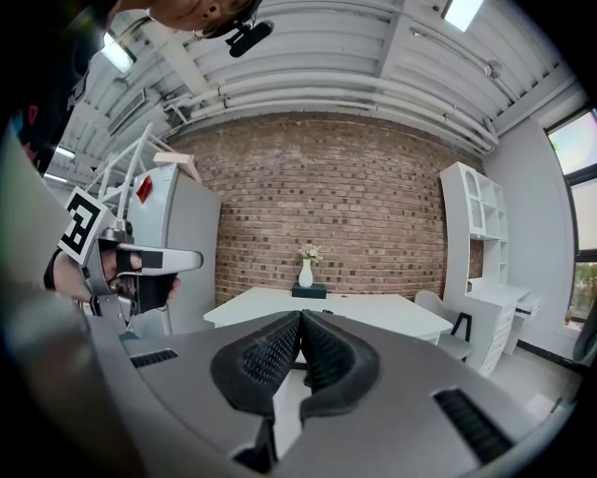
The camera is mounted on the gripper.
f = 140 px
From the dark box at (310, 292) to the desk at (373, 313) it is 443 mm.
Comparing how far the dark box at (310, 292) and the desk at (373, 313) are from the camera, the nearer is the desk.
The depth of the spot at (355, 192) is 1155 mm.
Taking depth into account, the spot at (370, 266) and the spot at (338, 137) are 1279 mm apart.
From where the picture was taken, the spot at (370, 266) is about 1107 mm away.
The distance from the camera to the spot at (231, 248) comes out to 1211 mm.
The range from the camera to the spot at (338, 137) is 1203 mm.
